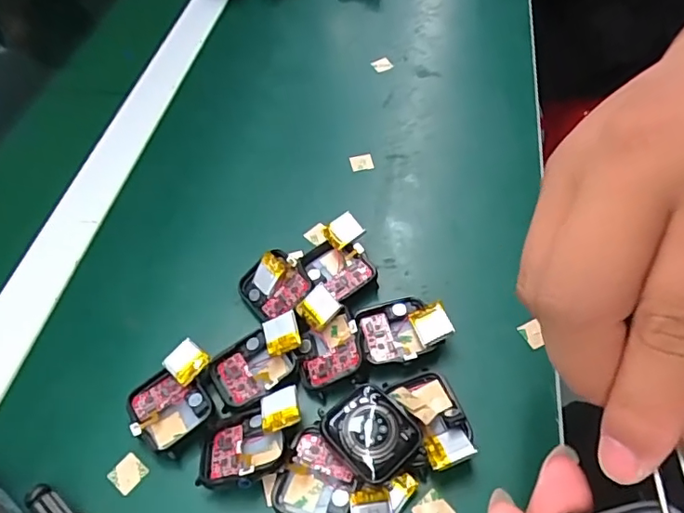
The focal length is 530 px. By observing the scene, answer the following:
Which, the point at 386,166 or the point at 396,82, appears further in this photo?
the point at 396,82

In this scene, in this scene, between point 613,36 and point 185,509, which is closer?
point 185,509

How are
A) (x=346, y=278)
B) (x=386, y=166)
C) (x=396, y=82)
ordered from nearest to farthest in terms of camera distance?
(x=346, y=278), (x=386, y=166), (x=396, y=82)

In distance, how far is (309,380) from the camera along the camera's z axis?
0.934ft

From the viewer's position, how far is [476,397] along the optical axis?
282 mm

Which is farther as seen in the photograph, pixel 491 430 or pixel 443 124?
pixel 443 124

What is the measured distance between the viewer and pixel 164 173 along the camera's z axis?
0.403 meters

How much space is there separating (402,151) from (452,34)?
0.544ft

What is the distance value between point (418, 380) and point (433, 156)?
17.9 centimetres

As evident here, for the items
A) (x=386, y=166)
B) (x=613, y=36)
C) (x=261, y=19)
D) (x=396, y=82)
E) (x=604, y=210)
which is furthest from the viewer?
(x=613, y=36)

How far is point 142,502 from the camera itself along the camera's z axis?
257mm

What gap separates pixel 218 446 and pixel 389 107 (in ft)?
0.934

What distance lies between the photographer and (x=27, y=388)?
308mm

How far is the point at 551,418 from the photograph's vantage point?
27.1 centimetres

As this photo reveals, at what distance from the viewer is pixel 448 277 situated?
0.326 meters

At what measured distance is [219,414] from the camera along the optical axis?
0.275 metres

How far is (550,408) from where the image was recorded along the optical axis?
0.898ft

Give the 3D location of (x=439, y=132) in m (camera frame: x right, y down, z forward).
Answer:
(0.074, -0.094, 0.405)

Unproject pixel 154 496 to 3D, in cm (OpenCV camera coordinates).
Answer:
(-9.1, 11.7, 25.9)

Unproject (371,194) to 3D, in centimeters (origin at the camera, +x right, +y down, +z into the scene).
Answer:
(2.0, -4.3, 37.0)

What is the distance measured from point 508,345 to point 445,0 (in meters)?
0.373

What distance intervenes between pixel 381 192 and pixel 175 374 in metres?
0.182

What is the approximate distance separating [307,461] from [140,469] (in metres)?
0.085
